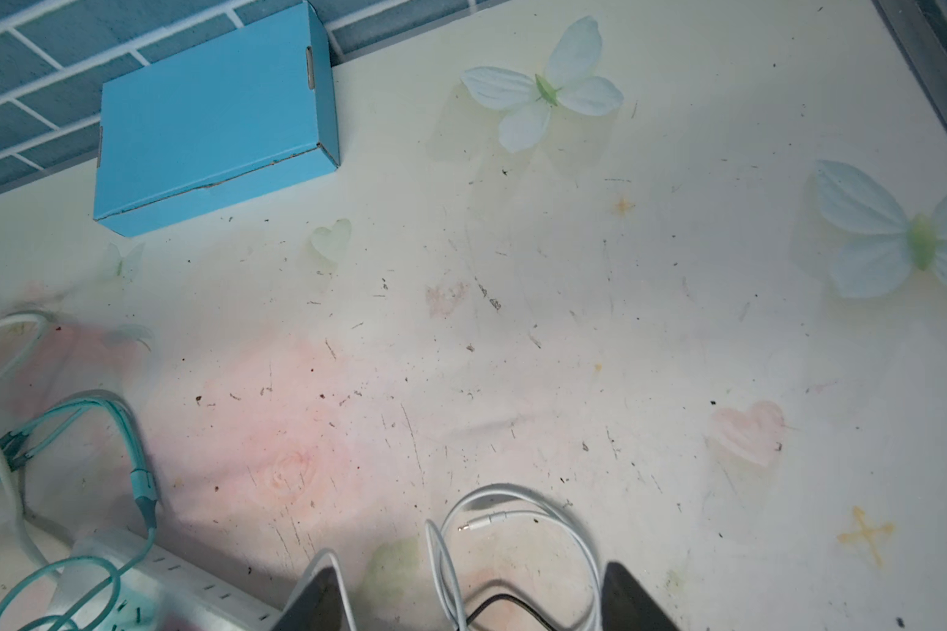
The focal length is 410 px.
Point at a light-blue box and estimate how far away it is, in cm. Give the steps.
Pixel: (220, 121)
Endpoints: (97, 160), (332, 82)
Size in pixels = √((332 − 97)² + (160 − 82)²) = 248 px
Actual size ≈ 20.5 cm
Distance from the camera = focal length × actual size ÷ size in pixels = 410 × 20.5 ÷ 248 = 33.9 cm
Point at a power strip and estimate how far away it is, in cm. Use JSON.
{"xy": [175, 600], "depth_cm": 24.4}
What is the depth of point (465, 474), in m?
0.255
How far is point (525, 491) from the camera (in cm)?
24.6
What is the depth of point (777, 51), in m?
0.279
